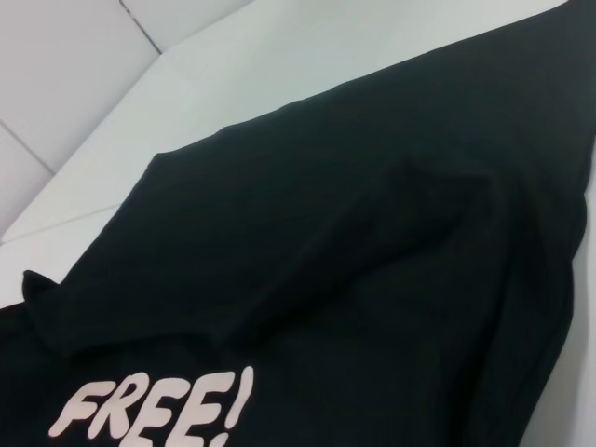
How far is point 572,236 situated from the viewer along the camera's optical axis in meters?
0.279

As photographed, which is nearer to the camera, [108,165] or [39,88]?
[108,165]

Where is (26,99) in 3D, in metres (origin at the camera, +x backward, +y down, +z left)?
(-1.011, -0.224, 0.491)

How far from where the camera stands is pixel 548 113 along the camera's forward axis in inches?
13.42

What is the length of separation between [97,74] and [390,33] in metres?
0.731

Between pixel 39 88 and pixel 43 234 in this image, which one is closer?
pixel 43 234

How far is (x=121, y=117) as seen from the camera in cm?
104.3

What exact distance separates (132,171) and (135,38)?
1.856ft

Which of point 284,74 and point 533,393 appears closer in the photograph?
point 533,393

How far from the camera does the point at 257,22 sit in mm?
981

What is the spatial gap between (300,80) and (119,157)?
34.1cm

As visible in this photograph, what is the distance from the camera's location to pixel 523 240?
11.06 inches

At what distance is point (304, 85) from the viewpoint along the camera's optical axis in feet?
2.103

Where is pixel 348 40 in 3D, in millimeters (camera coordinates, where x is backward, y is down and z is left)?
(-667, -218, -53)

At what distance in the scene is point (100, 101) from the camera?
112.9 cm

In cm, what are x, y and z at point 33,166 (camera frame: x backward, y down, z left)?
(-101.0, -10.5, 47.7)

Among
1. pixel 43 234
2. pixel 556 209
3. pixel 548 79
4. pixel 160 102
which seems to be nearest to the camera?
pixel 556 209

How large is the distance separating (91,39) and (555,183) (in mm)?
1053

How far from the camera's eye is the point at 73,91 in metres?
1.083

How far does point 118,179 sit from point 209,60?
1.029ft

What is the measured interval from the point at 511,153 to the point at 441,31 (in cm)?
25.8

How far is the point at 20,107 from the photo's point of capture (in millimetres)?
1000

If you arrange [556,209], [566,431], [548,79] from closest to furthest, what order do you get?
[566,431] < [556,209] < [548,79]
